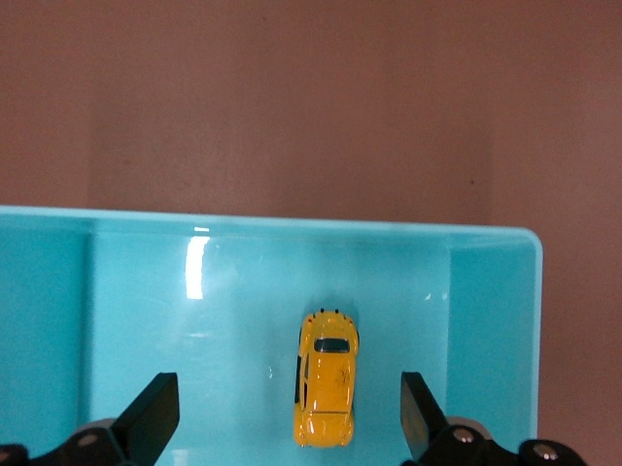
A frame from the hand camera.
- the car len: 4 inches.
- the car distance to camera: 10 inches.
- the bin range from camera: 11 inches.
